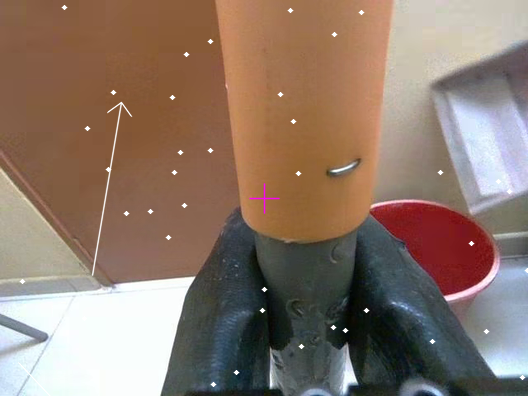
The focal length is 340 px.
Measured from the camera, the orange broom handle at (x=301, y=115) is 5.5 cm away.
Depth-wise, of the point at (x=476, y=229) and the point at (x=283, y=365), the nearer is the point at (x=283, y=365).
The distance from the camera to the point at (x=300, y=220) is 5.6 cm.
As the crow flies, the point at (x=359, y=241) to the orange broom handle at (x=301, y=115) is 3.0 cm.
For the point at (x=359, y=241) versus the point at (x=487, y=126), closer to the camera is the point at (x=359, y=241).
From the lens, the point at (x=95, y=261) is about 103.8 cm away.
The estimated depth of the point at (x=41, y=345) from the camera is 99.2 cm.
